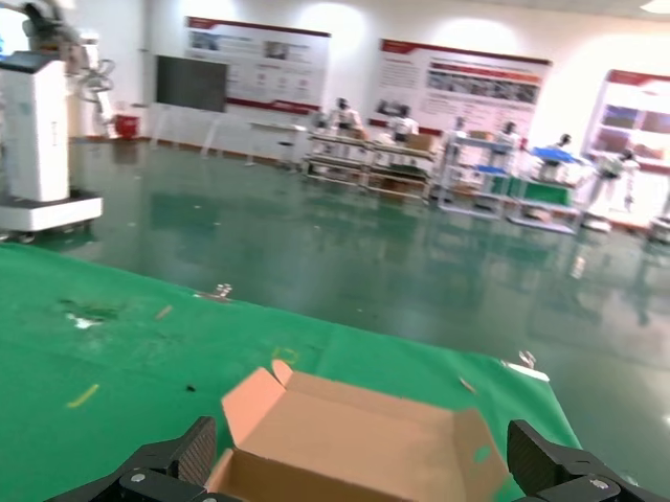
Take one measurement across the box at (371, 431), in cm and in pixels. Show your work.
Actual span ≈ 32.1 cm
Edge pixels: (230, 431), (488, 431)
Apparent span = 488 − 230 = 258 px
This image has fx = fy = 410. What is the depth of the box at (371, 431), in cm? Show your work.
Distance from the camera = focal length × actual span / apparent span = 410 × 32.1 / 258 = 51.0 cm
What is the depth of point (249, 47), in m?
5.614
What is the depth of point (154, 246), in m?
2.829
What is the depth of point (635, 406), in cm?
177.9
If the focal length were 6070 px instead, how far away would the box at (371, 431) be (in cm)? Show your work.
Distance from the camera = focal length × actual span / apparent span = 6070 × 32.1 / 258 = 755.2 cm
